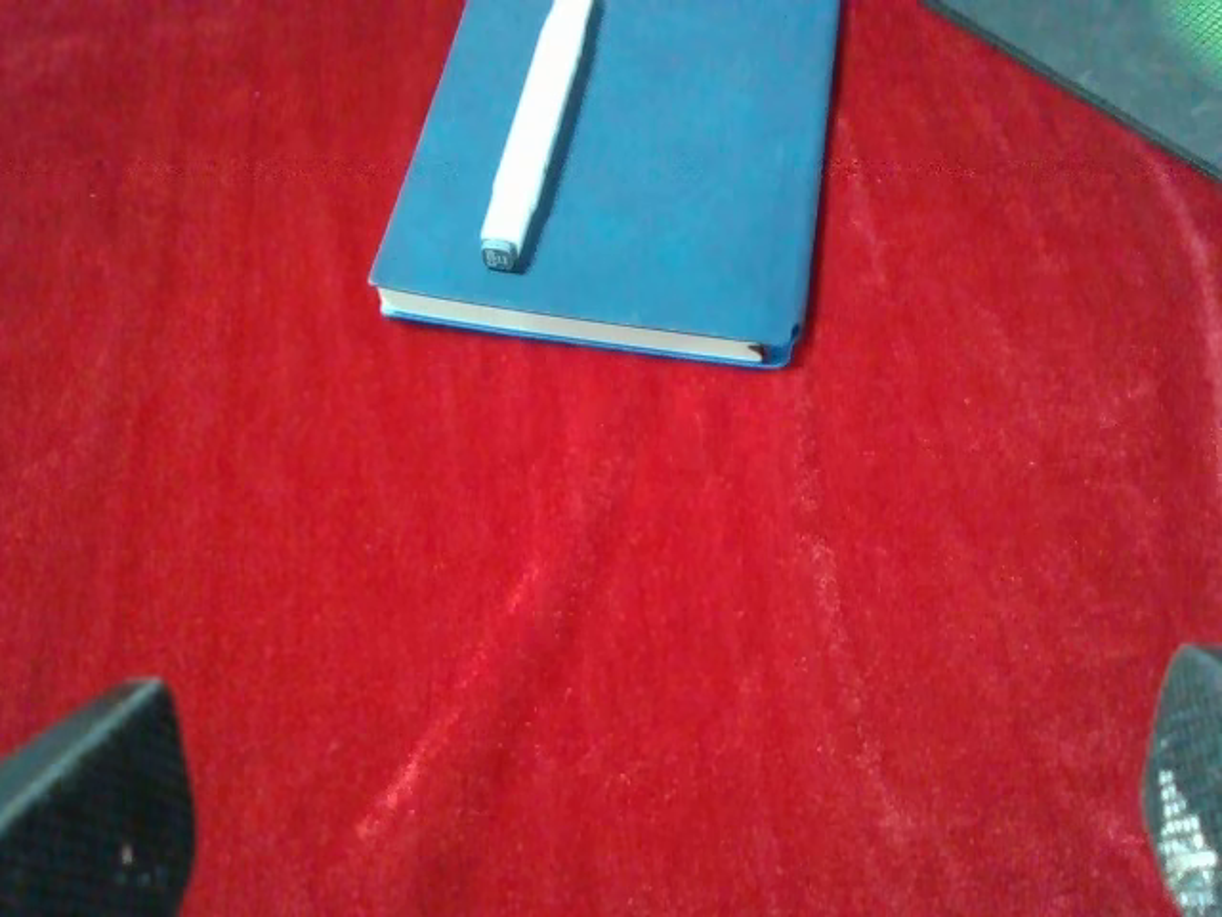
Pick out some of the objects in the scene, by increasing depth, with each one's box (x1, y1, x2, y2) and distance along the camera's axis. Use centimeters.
white marker pen: [481, 0, 594, 271], 43.0 cm
blue notebook: [370, 0, 838, 367], 44.0 cm
dark gray mat: [926, 0, 1222, 178], 49.5 cm

